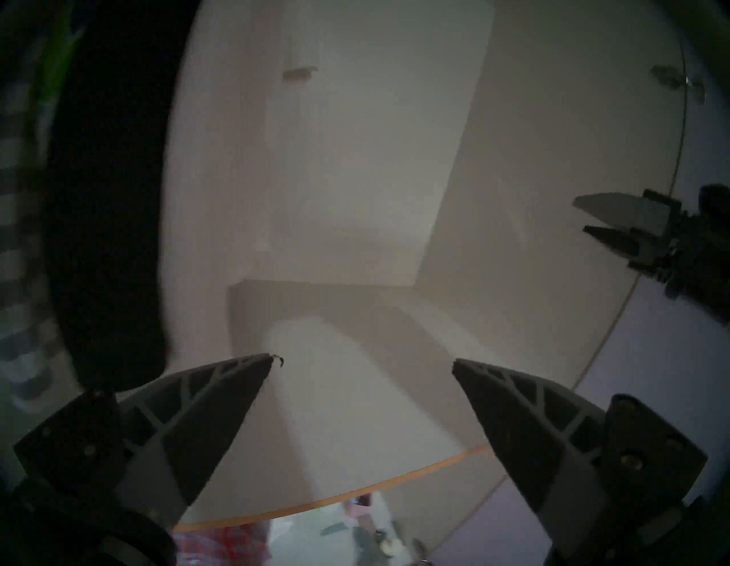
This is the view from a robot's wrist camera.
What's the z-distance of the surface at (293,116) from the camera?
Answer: 528 millimetres.
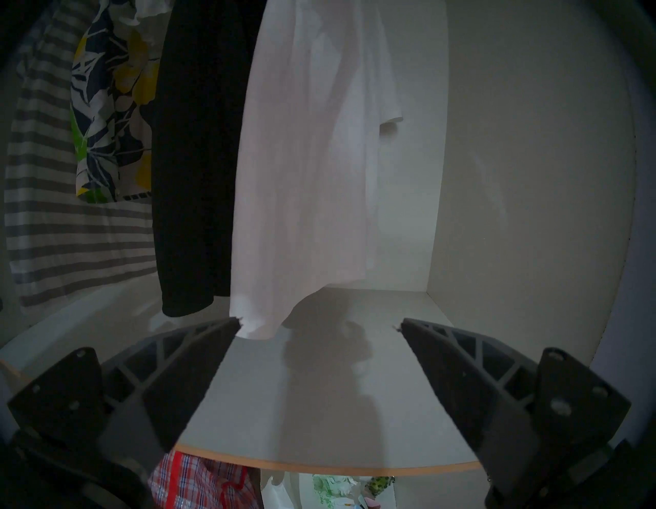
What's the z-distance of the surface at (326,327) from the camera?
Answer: 492 millimetres.
